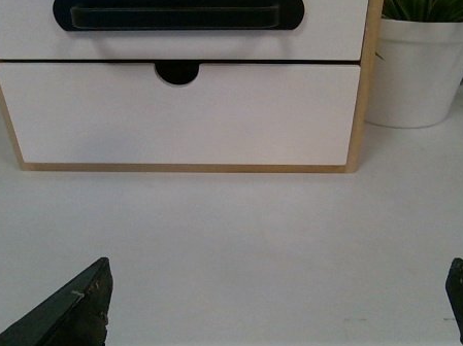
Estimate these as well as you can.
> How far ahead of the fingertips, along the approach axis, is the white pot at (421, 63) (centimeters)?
39.1cm in the pointing direction.
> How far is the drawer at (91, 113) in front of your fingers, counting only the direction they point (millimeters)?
It's 287mm.
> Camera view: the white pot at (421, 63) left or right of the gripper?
I'm going with right.
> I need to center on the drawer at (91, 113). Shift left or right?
The answer is left.
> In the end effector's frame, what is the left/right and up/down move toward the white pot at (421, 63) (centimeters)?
Shift 19.9cm to the right and 5.2cm down.
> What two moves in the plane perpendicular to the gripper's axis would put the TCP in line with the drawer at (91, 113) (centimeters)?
It's 14.7cm to the left and 7.2cm down in the gripper's frame.
